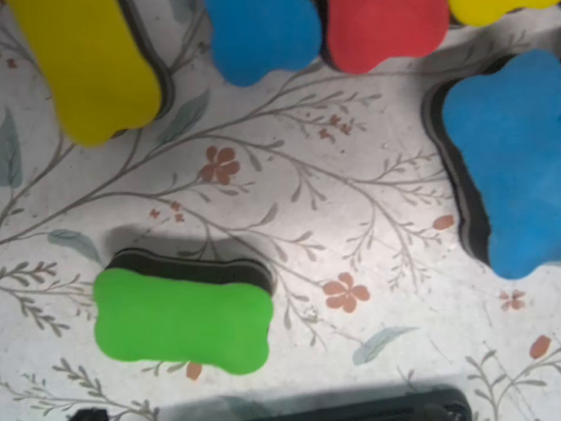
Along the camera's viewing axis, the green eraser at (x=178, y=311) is 15.3cm out.
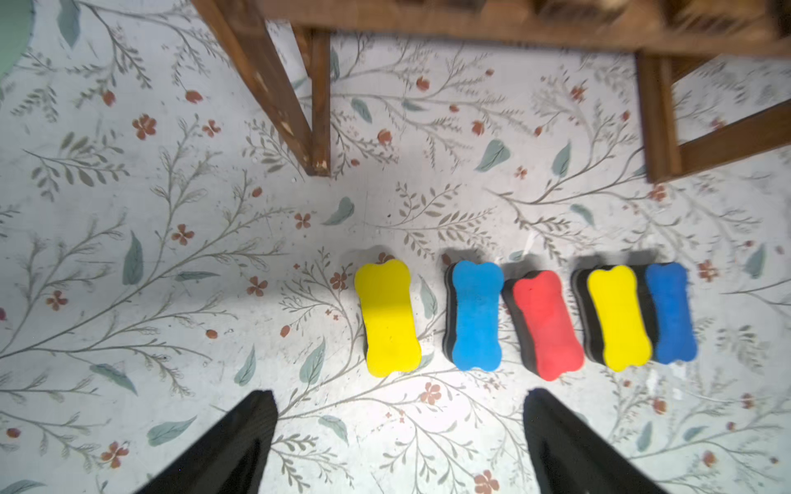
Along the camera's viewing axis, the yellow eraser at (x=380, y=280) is 18.7cm out.
